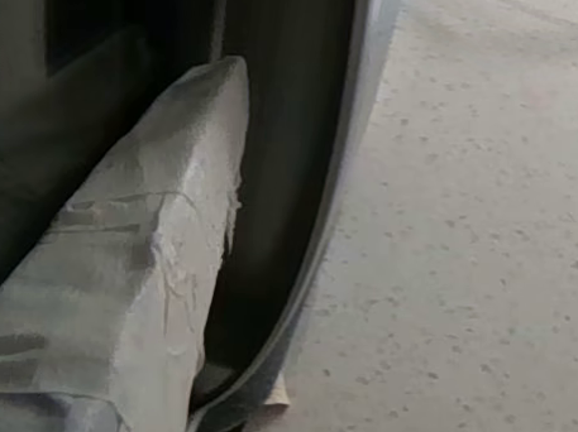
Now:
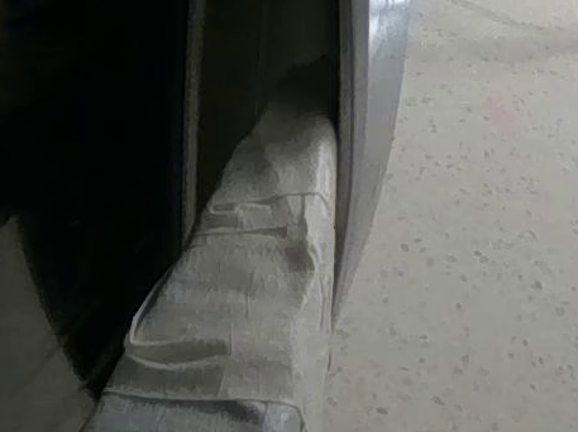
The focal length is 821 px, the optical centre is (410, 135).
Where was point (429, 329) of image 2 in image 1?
[475, 300]
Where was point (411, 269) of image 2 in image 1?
[456, 244]
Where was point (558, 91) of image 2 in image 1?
out of view
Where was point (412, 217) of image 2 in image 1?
[456, 195]
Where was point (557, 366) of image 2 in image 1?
out of view
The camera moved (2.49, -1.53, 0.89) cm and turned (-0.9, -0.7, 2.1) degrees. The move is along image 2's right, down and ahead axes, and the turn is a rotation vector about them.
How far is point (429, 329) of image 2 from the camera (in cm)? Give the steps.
Same point in image 1: (475, 300)
Lens distortion: small
With the camera's turn undone = (475, 300) rotated by (0.9, 0.7, -2.1) degrees = (491, 284)
Parallax in x = 491 - 429 = 62 px
Pixels from centre = 491 - 410 = 81 px
Depth = (focal length * move right - pixels from centre * move ahead) / parallax = (821 * 2.49 - 81 * 0.89) / 62 = (2044.29 - 72.09) / 62 = 1972.2 / 62 = 31.8 cm
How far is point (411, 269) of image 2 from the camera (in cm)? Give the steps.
Same point in image 1: (456, 244)
Lens distortion: small
With the camera's turn undone = (456, 244) rotated by (0.9, 0.7, -2.1) degrees = (470, 229)
Parallax in x = 470 - 411 = 59 px
Pixels from centre = 470 - 410 = 60 px
Depth = (focal length * move right - pixels from centre * move ahead) / parallax = (821 * 2.49 - 60 * 0.89) / 59 = (2044.29 - 53.4) / 59 = 1990.89 / 59 = 33.7 cm
